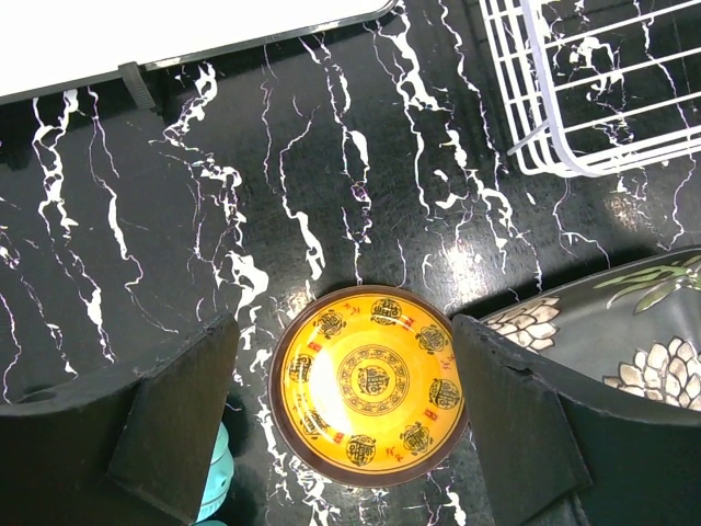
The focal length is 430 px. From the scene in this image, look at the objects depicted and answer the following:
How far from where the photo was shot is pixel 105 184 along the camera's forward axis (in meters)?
0.327

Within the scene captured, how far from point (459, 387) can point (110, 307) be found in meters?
0.277

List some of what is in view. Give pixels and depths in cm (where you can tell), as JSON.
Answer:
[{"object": "rack", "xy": [570, 164]}, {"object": "yellow round plate", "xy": [369, 384], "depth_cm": 32.5}]

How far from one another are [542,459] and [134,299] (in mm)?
324

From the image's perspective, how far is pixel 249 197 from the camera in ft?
1.063

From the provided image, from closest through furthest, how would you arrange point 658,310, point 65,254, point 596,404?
point 596,404, point 658,310, point 65,254

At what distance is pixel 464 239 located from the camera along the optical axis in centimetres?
32.1

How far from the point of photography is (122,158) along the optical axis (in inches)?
12.80

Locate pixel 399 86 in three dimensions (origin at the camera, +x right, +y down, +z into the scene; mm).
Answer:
(35, -135, 316)

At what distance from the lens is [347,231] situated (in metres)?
0.323

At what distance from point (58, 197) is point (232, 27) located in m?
0.187

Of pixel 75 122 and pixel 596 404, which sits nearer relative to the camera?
pixel 596 404

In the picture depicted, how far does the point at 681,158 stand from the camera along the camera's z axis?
31.3 cm

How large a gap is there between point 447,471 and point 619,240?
0.220m

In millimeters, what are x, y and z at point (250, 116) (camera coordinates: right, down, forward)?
(-77, -113, 321)

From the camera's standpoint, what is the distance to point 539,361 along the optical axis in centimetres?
10.0

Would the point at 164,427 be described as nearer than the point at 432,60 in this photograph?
Yes

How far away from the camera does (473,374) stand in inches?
4.98
